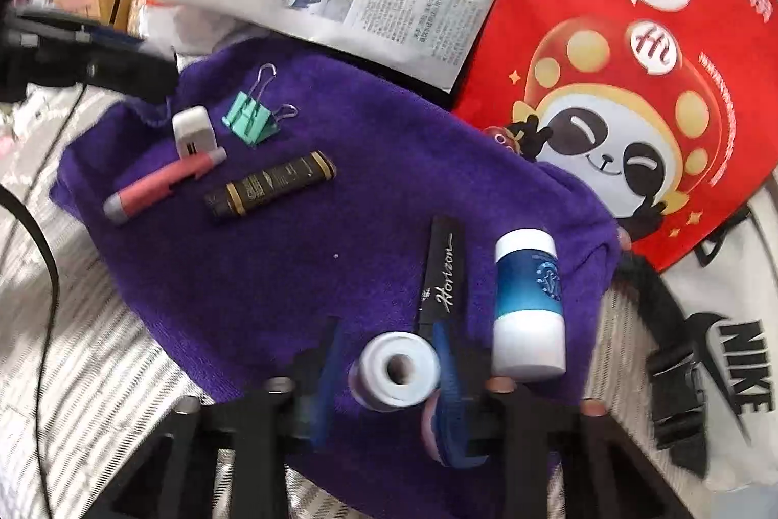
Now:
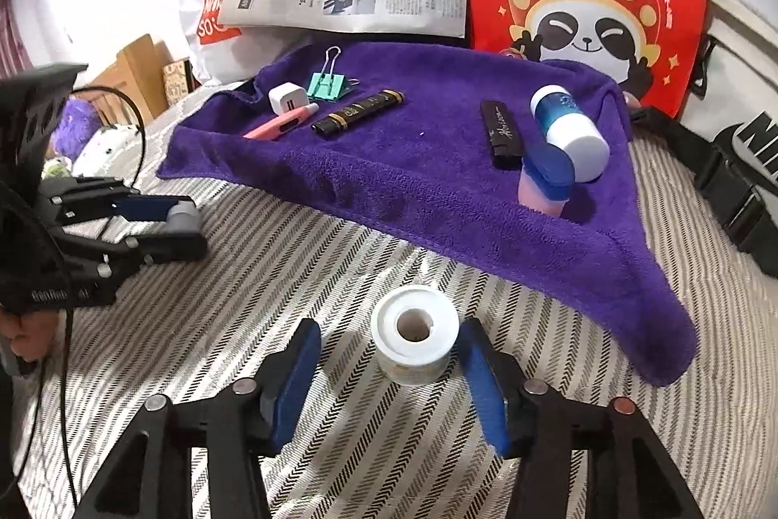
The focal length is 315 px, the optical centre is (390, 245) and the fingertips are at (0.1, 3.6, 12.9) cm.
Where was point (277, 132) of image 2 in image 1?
[163, 192]
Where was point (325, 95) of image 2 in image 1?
[242, 133]
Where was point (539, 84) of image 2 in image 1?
[521, 204]
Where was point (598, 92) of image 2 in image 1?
[590, 235]
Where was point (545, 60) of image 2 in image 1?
[542, 162]
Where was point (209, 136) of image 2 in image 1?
[81, 187]
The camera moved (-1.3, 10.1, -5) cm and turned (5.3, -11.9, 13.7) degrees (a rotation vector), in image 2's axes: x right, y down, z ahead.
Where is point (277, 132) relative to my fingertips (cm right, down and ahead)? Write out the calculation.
Same point in image 1: (163, 192)
Lens distortion: too large to triangulate
Estimated depth ≈ 22.7 cm
Right of the camera ≈ -9.0 cm
Down from the camera ≈ -9.0 cm
Offset = (right, down, depth) − fingertips = (-9.0, -9.0, 22.7) − (0.1, 3.6, 12.9) = (-9.1, -12.6, 9.8) cm
If I closed now, would that point be between the fingertips? no
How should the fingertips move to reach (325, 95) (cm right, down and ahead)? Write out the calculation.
Same point in image 1: (242, 133)
Lens distortion: too large to triangulate
Estimated depth ≈ 26.1 cm
Right of the camera ≈ -5.9 cm
Down from the camera ≈ -13.8 cm
Offset = (right, down, depth) − fingertips = (-5.9, -13.8, 26.1) − (0.1, 3.6, 12.9) = (-6.0, -17.4, 13.2) cm
If I closed now, would that point be between the fingertips? no
